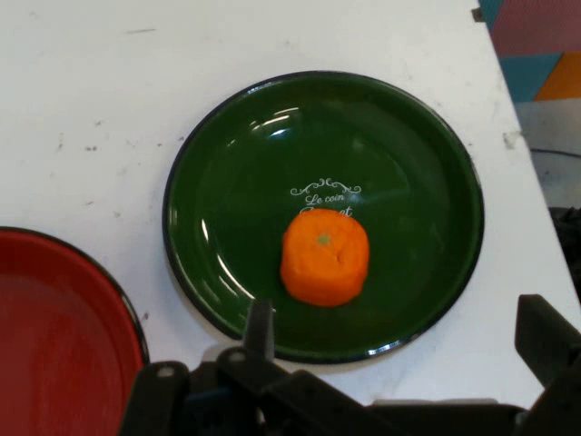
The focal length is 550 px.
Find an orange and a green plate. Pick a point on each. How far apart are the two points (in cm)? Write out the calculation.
Orange: at (325, 258), depth ≈ 35.4 cm
Green plate: at (408, 153), depth ≈ 43.0 cm
Offset across the image ≈ 10.3 cm
Depth offset = 43.0 − 35.4 = 7.6 cm
Distance = √(offset across the image² + depth offset²) = √(10.3² + 7.6²) = 12.8 cm
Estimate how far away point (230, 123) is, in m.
0.433
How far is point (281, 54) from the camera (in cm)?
48.5
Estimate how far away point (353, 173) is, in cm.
43.0
